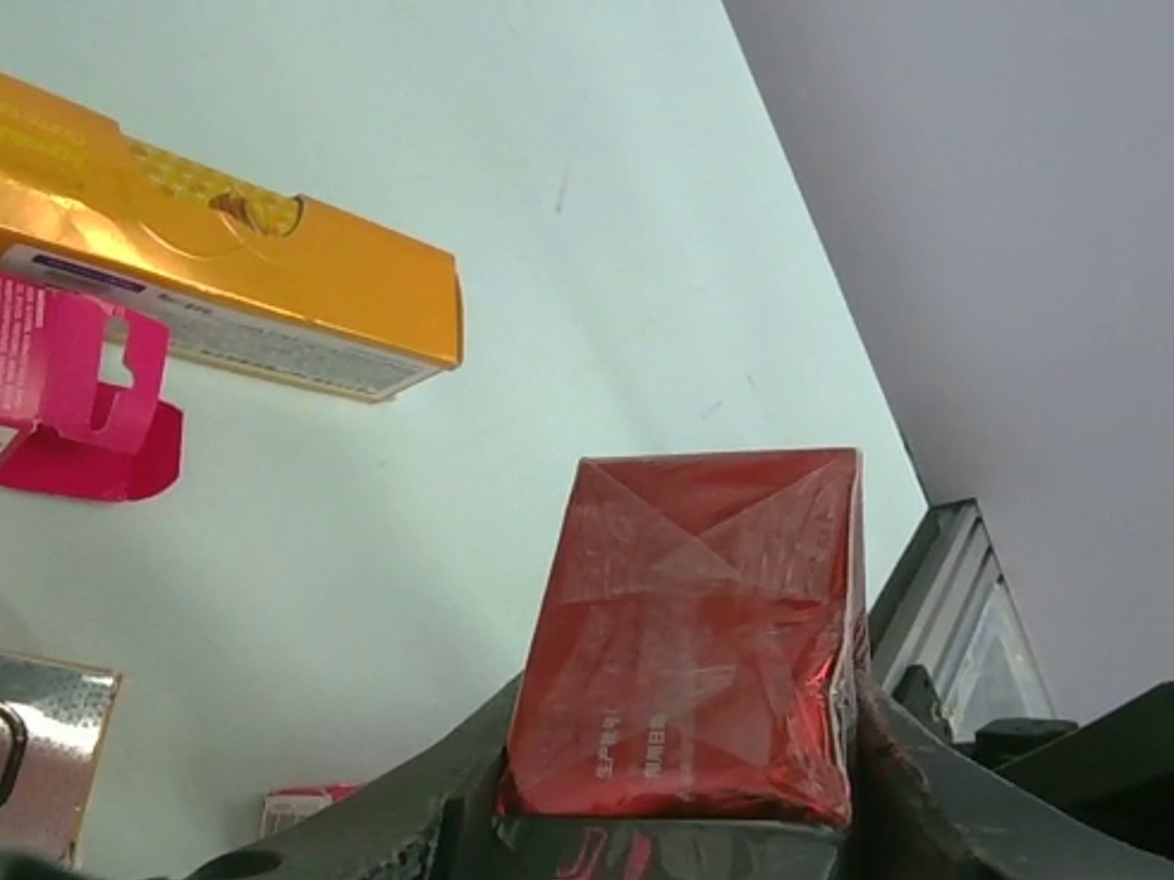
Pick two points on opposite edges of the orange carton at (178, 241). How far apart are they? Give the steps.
Physical size ≈ 4.1 cm
Opposite edges: (150, 313), (208, 169)
Apparent size = √((208 − 150)² + (313 − 169)²) = 155 px
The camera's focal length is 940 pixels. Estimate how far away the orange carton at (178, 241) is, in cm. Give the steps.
Distance from the camera = focal length × physical size / apparent size = 940 × 4.1 / 155 = 24.9 cm
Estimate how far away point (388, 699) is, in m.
0.32
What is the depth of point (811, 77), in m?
0.67
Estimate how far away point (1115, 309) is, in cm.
66.6
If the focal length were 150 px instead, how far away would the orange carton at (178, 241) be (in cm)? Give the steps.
Distance from the camera = focal length × physical size / apparent size = 150 × 4.1 / 155 = 4.0 cm
